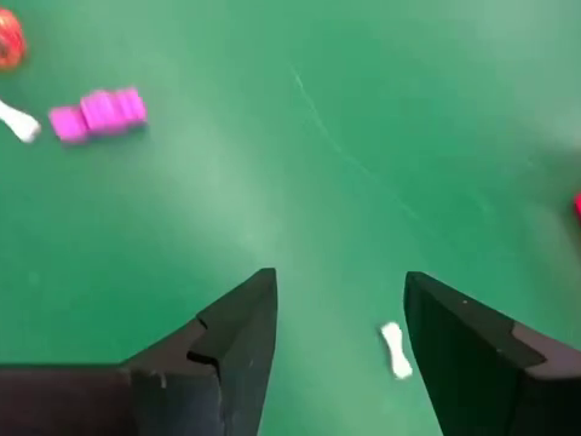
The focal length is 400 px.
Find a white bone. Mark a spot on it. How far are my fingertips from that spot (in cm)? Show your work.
Where the fingertips would meet: pixel (347, 286), depth ≈ 10.9 cm
White bone: pixel (396, 349), depth ≈ 20.2 cm
Forward = object depth - fingertip depth = 20.2 - 10.9 = 9.3 cm
Right of the fingertips ≈ 3.4 cm
Down from the fingertips ≈ 4.8 cm
Straight-line distance = √(forward² + right² + down²) = √(9.3² + 3.4² + 4.8²) = 11.0 cm
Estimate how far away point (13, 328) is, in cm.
14.6
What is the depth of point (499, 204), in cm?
23.9
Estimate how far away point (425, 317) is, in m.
0.091
